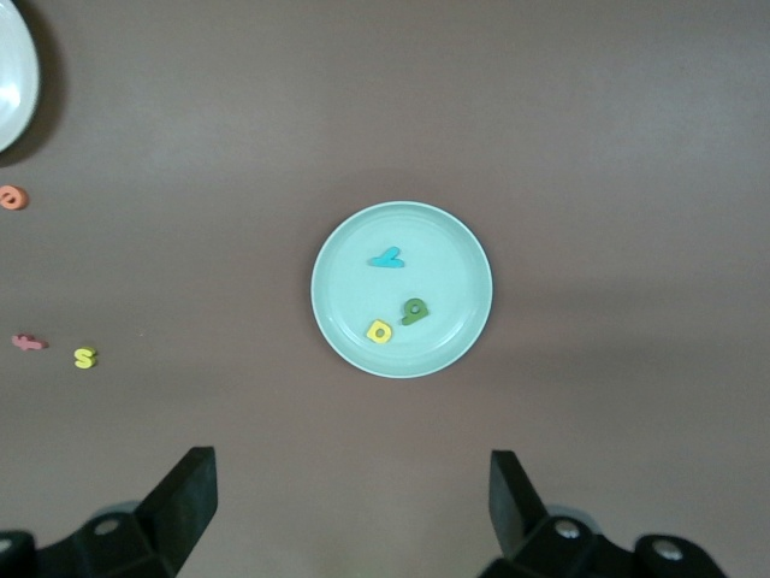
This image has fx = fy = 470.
Ignoring sideways offset, the blue plate @ column 402, row 276 is ahead of the fingertips along the gripper's pointing direction by 369 millimeters.
Lining up the fingers on the blue plate @ column 402, row 276 means moving them 31 millimeters right and 34 millimeters up.
